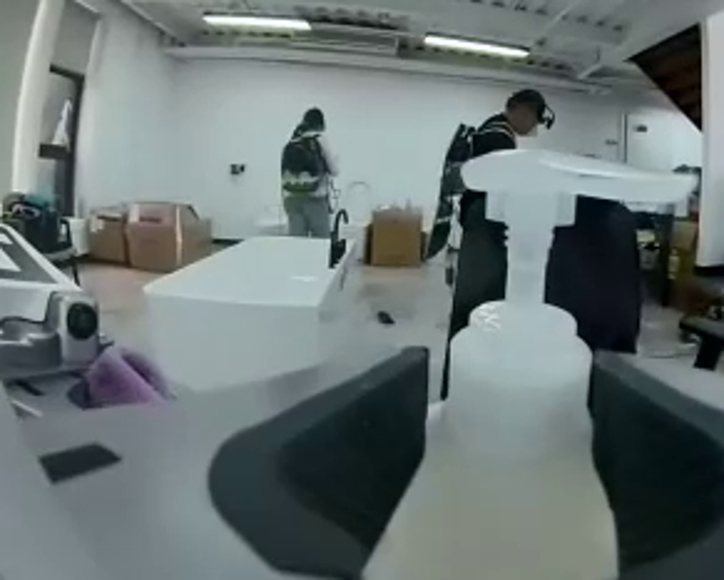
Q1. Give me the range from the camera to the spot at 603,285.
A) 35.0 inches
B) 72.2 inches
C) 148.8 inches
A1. A

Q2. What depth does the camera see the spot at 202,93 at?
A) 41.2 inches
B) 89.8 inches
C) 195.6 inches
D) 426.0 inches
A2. C

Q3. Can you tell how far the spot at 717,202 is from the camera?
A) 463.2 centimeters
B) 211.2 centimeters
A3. B

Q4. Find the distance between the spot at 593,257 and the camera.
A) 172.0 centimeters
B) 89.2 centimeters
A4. B

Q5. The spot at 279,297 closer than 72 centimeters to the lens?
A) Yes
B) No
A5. B

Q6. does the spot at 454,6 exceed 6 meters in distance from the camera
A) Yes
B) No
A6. B

